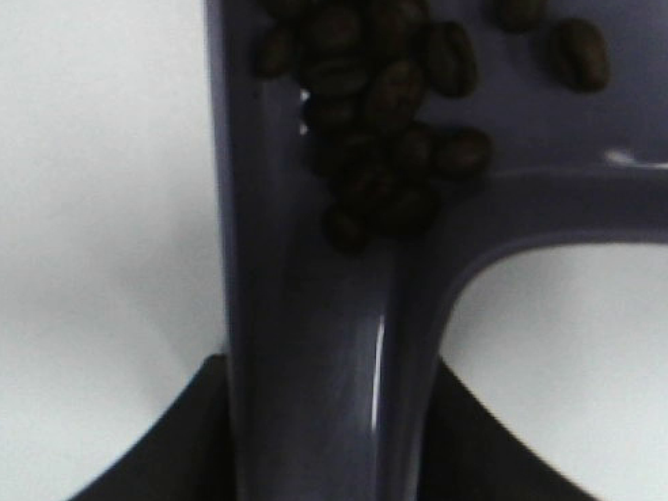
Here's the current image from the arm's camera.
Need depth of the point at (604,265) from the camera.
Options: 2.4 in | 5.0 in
5.0 in
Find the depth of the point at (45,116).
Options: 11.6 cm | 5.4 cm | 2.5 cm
11.6 cm
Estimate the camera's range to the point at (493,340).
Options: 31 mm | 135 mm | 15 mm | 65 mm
135 mm
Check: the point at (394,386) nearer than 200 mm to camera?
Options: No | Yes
Yes
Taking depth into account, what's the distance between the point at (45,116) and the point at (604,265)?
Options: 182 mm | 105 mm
105 mm
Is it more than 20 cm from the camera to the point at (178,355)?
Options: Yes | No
No
